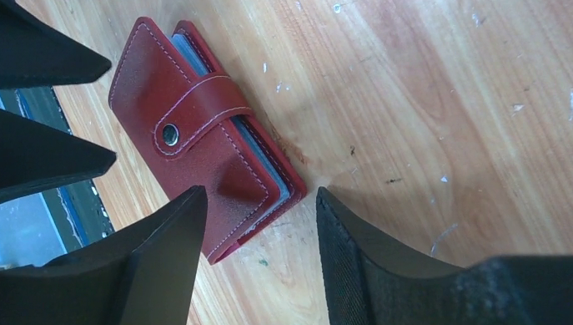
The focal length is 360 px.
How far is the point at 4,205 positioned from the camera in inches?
18.80

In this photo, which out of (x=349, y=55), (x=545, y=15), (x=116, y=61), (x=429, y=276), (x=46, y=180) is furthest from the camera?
(x=116, y=61)

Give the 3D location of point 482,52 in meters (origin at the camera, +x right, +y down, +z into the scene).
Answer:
(0.057, -0.032, 0.104)

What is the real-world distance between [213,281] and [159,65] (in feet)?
0.434

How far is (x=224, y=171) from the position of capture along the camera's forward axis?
15.1 centimetres

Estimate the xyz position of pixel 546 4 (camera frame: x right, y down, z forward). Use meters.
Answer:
(0.067, -0.041, 0.092)

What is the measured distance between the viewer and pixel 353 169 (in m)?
0.140

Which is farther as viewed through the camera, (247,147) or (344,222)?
(247,147)

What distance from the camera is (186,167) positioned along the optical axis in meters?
0.164

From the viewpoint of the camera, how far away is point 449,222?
12.4 centimetres

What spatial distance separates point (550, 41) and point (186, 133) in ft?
0.423

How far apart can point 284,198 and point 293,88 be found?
0.148ft

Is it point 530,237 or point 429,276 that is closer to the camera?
point 429,276

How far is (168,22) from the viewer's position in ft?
0.591

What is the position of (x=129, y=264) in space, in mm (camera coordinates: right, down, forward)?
(-32, 21, 72)

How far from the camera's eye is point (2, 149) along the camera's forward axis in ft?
0.499

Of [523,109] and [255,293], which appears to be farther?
[255,293]

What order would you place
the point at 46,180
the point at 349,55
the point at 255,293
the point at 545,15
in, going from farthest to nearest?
the point at 255,293, the point at 46,180, the point at 349,55, the point at 545,15

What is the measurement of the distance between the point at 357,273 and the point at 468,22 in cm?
7.9

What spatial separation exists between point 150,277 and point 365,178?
0.282ft

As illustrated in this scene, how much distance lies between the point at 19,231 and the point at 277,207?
475 mm

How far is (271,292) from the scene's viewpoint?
191mm

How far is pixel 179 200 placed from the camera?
0.397ft
